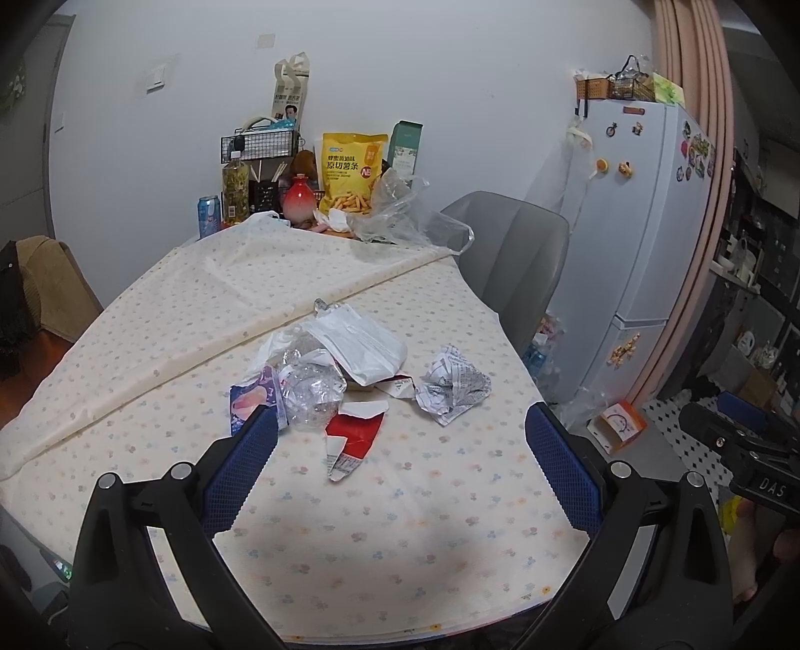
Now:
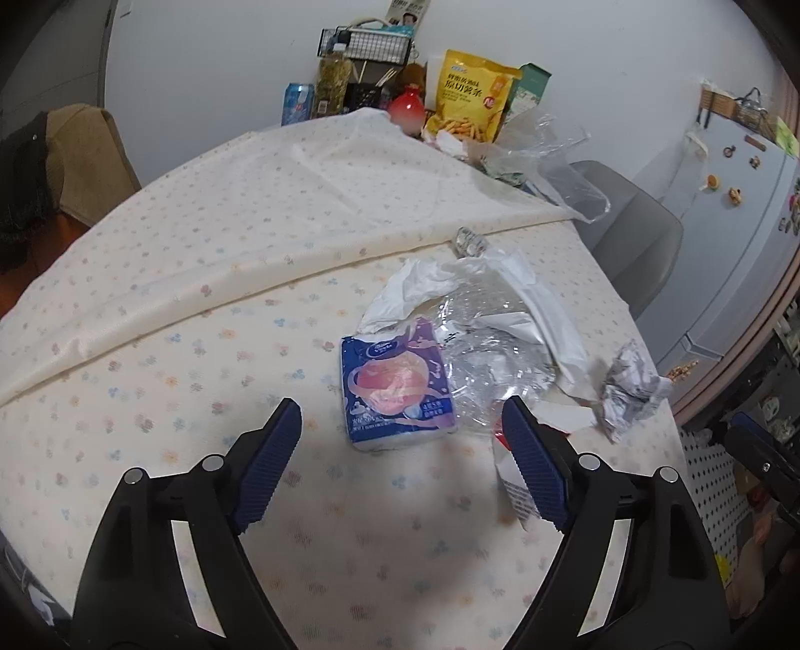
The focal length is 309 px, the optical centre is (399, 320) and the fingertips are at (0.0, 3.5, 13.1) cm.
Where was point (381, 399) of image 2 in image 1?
[245, 412]
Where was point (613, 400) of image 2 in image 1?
[430, 393]
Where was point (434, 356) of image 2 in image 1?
[271, 385]
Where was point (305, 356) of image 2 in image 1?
[213, 401]
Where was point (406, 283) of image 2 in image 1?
[271, 348]
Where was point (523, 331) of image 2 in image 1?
[320, 360]
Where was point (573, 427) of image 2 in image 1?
[374, 415]
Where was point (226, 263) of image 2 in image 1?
[164, 356]
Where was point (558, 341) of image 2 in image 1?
[353, 360]
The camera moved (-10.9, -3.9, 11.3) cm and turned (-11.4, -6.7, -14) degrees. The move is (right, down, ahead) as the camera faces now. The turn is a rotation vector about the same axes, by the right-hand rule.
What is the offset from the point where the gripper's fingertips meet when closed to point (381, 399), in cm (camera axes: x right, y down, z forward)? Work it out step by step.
Same point in image 1: (245, 412)
Lens distortion: too large to triangulate
Depth ≈ 15.0 cm
Right of the camera = (x − centre x) × depth / focal length = (381 − 399) × 15.0 / 309 = -0.9 cm
Down from the camera = (y − centre y) × depth / focal length = (399 − 320) × 15.0 / 309 = 3.8 cm
From the fingertips = (right, down, depth) − fingertips = (-0.9, 3.8, 15.0) − (0.0, 3.5, 13.1) = (-0.9, 0.3, 1.9) cm
Between the fingers? no
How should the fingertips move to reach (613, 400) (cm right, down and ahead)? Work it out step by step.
Same point in image 1: (430, 393)
Lens distortion: too large to triangulate
Depth ≈ 18.3 cm
Right of the camera ≈ 15.9 cm
Down from the camera ≈ 5.9 cm
From the fingertips = (right, down, depth) − fingertips = (15.9, 5.9, 18.3) − (0.0, 3.5, 13.1) = (15.9, 2.4, 5.2) cm
Between the fingers? no
